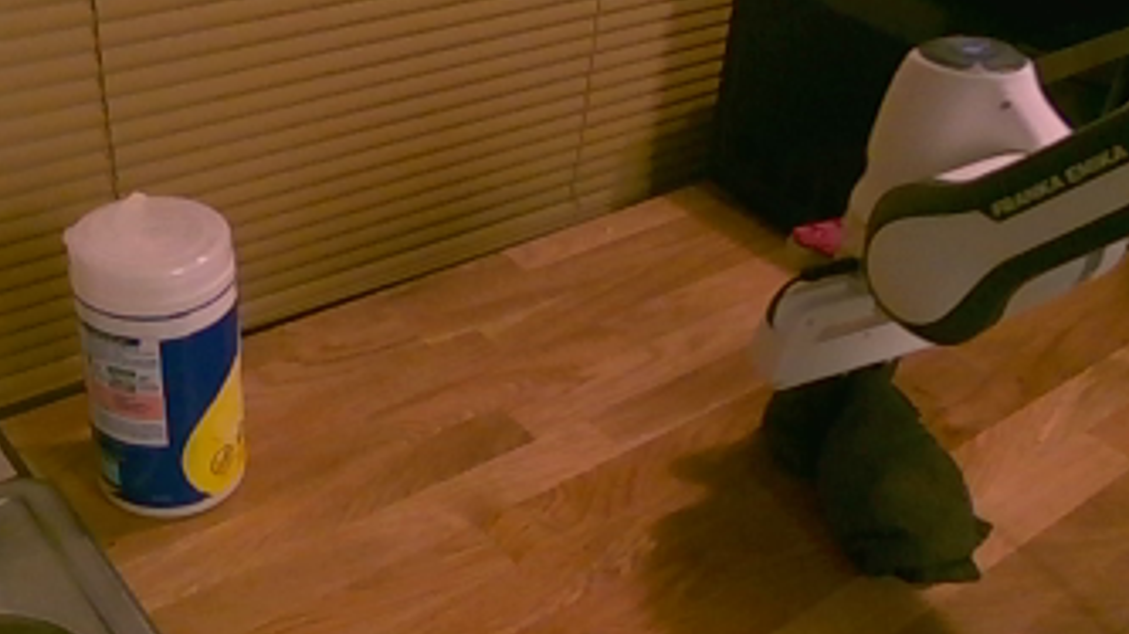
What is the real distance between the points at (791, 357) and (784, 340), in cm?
1.4
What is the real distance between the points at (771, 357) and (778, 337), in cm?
1.8
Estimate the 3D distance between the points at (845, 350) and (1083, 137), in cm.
30.6
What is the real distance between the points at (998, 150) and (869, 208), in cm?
10.0
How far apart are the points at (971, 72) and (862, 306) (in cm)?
18.7
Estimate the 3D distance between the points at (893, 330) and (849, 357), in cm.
3.8
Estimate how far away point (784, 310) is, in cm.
93.3
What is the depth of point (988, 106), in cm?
83.4
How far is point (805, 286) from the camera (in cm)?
92.9
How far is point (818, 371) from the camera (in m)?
0.971
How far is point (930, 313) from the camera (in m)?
0.782
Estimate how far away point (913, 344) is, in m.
1.005
